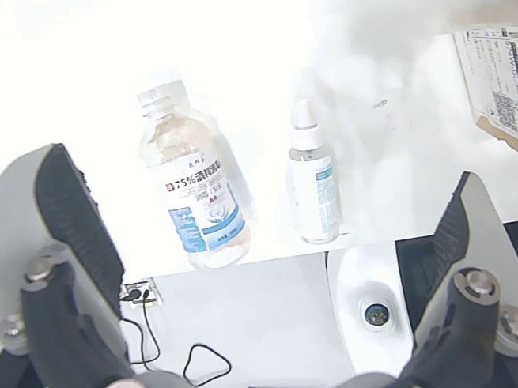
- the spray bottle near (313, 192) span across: 4 centimetres
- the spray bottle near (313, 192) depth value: 35 centimetres
